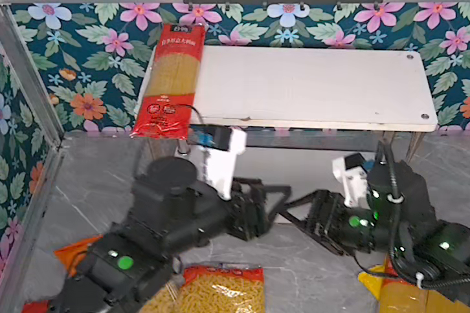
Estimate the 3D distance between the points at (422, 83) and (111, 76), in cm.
71.0
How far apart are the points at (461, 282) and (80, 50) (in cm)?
92.5
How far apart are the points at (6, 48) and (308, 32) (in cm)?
66.0
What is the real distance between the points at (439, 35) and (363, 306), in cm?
61.4
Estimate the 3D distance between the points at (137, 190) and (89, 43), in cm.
68.7
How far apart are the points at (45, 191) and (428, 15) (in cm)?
97.6
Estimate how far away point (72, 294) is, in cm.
47.9
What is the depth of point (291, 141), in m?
1.225
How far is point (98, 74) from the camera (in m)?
1.117
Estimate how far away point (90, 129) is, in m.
1.258
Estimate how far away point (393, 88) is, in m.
0.818
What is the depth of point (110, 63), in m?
1.104
